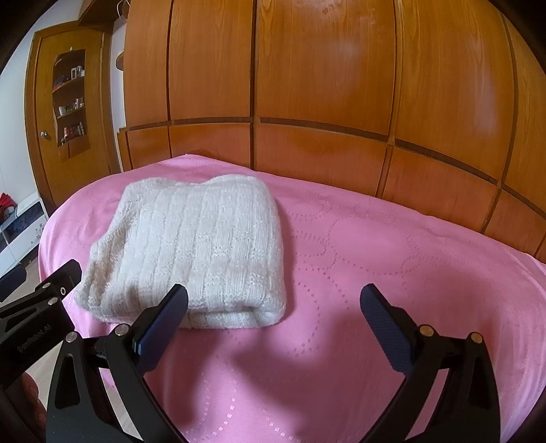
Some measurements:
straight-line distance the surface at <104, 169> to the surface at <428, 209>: 242.4 cm.
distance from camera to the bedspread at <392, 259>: 26.9 cm.
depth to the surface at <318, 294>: 21.7 cm.
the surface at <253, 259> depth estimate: 18.6 cm.
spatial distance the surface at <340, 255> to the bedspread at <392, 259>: 8.5 cm.
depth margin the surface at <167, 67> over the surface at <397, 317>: 44.1 cm.
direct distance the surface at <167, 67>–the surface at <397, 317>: 86.3 cm.
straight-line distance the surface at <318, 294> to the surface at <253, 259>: 8.6 cm.
